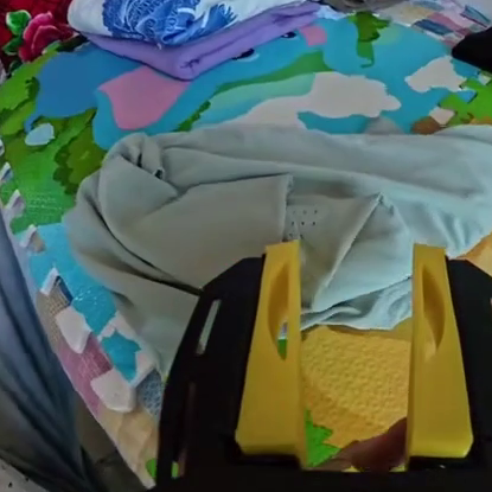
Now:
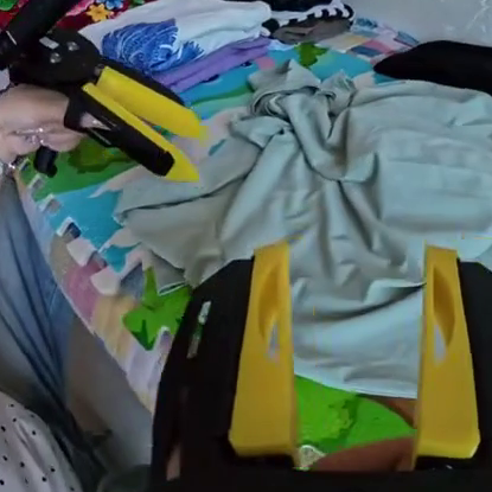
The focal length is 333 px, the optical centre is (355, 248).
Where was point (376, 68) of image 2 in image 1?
[454, 51]
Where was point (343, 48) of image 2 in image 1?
[406, 21]
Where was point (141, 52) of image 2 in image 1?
[152, 19]
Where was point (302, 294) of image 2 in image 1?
hidden
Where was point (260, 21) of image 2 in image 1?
out of view
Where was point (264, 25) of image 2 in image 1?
out of view
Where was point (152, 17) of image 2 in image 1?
out of view
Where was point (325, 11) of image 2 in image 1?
out of view
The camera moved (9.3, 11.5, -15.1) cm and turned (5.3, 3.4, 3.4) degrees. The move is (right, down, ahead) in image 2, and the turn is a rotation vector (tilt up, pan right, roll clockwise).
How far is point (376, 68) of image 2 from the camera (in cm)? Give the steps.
Match in image 1: (454, 51)
Lens distortion: too large to triangulate
Estimated depth ≈ 84.5 cm
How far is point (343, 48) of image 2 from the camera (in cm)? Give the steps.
Match in image 1: (406, 21)
Lens distortion: too large to triangulate
Estimated depth ≈ 96.4 cm
